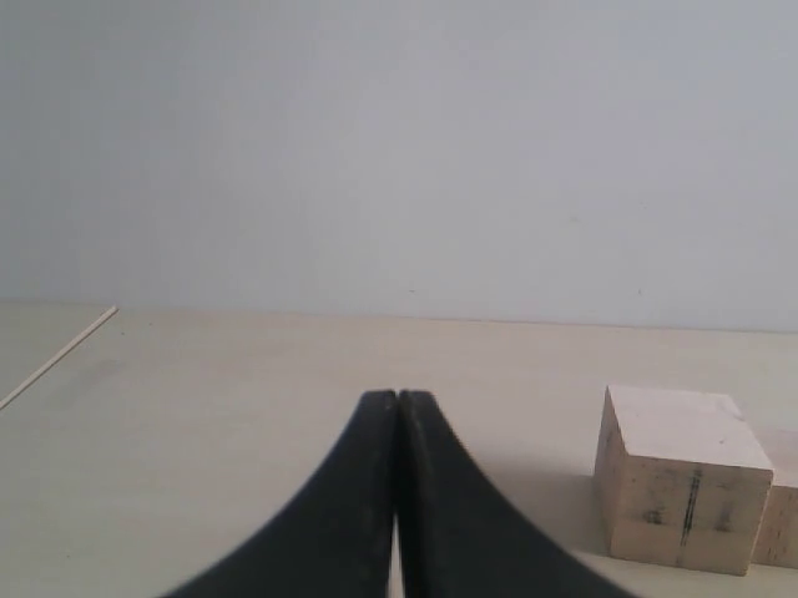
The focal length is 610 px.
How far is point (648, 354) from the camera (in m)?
0.628
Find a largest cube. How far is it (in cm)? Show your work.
Pixel: (677, 492)
Edge pixels: (595, 466), (769, 491)
Size in the image = √((769 - 595)² + (491 - 466)²) = 176 px
Physical size ≈ 10.6 cm
Depth = focal length × physical size / size in the image = 610 × 10.6 / 176 = 36.7 cm
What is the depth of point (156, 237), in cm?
70.0
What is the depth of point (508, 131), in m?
0.622
